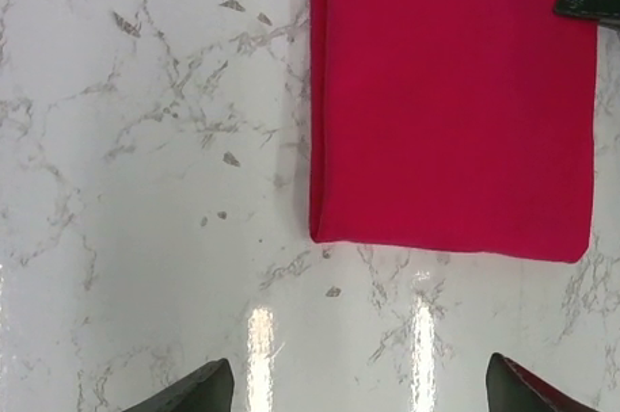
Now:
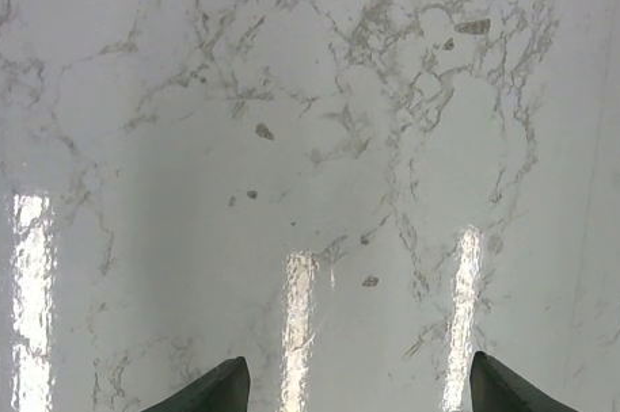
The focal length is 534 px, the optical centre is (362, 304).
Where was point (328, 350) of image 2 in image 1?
[298, 357]
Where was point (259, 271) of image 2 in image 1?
[231, 284]
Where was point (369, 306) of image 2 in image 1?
[334, 315]
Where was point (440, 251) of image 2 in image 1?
[394, 263]
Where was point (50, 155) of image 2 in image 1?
[37, 182]
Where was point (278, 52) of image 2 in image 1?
[241, 90]
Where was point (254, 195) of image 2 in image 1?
[224, 216]
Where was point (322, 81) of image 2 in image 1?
[280, 116]
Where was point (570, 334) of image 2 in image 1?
[518, 336]
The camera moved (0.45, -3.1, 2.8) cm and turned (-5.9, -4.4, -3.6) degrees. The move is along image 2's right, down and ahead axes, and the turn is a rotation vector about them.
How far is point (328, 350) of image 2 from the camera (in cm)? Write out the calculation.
Match in image 1: (298, 357)
Lens distortion: small
Corrected for the turn = (298, 357) rotated by (5.9, 4.4, 3.6) degrees = (338, 299)
Shift in y = 299 − 350 = -51 px
Pixels from centre = 299 − 304 = -5 px
Depth = (focal length × move down − pixels from centre × move ahead) ÷ shift = (534 × (-3.1) − (-5) × 2.8) ÷ (-51) = (-1655.4 − (-14)) ÷ (-51) = -1641.4 ÷ (-51) = 32.2 cm
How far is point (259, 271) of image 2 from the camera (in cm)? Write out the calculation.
Match in image 1: (231, 284)
Lens distortion: small
Corrected for the turn = (231, 284) rotated by (5.9, 4.4, 3.6) degrees = (276, 222)
Shift in y = 222 − 271 = -49 px
Pixels from centre = 222 − 304 = -82 px
Depth = (focal length × move down − pixels from centre × move ahead) ÷ shift = (534 × (-3.1) − (-82) × 2.8) ÷ (-49) = (-1655.4 − (-229.6)) ÷ (-49) = -1425.8 ÷ (-49) = 29.1 cm
